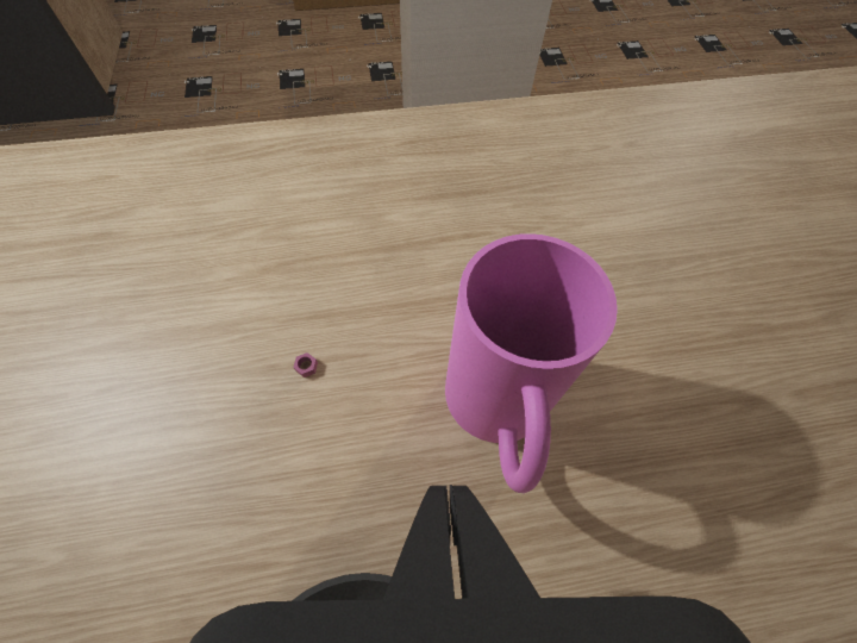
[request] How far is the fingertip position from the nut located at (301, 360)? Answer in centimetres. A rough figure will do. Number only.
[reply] 15
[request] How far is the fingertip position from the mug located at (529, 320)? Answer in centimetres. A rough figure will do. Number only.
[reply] 12
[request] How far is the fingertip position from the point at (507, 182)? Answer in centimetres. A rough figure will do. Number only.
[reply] 27
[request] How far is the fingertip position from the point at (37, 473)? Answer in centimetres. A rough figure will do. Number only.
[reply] 24
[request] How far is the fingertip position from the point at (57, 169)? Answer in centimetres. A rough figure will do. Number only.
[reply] 41
